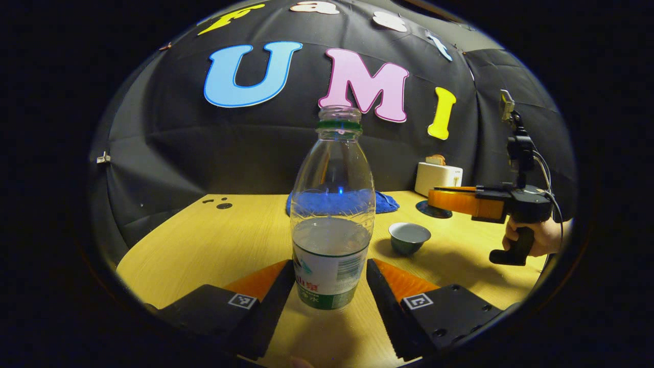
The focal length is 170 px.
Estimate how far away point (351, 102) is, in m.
0.485
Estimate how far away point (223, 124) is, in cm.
42.1
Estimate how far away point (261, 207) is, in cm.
48.0
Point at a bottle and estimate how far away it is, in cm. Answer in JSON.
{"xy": [332, 197], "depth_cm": 10.0}
